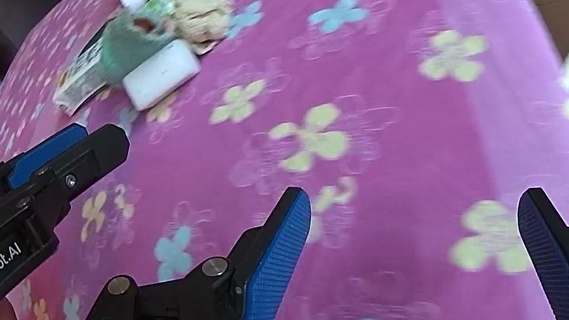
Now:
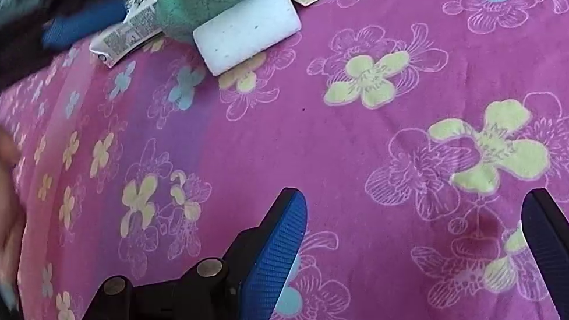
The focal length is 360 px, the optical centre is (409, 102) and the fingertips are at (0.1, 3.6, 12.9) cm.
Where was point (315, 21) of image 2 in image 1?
[209, 65]
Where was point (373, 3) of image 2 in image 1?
[247, 46]
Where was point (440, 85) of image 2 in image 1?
[281, 100]
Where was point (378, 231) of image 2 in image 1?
[235, 205]
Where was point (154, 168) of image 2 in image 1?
[104, 186]
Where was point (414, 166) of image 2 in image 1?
[259, 158]
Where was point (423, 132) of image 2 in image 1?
[266, 134]
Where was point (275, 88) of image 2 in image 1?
[181, 117]
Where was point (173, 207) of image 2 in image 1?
[116, 211]
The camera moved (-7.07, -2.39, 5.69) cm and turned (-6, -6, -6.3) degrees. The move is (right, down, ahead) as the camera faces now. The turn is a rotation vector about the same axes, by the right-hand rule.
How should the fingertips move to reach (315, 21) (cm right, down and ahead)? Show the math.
In image 1: (209, 65)
Lens distortion: too large to triangulate
Estimated depth: about 21.1 cm
Right of the camera: about -5.7 cm
Down from the camera: about -4.9 cm
From the fingertips = (right, down, depth) - fingertips = (-5.7, -4.9, 21.1) - (0.1, 3.6, 12.9) = (-5.8, -8.5, 8.2) cm
Between the fingers? no
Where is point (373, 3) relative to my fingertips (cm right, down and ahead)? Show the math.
In image 1: (247, 46)
Lens distortion: too large to triangulate
Estimated depth: about 20.6 cm
Right of the camera: about -2.1 cm
Down from the camera: about -5.9 cm
From the fingertips = (right, down, depth) - fingertips = (-2.1, -5.9, 20.6) - (0.1, 3.6, 12.9) = (-2.2, -9.5, 7.7) cm
Between the fingers? no
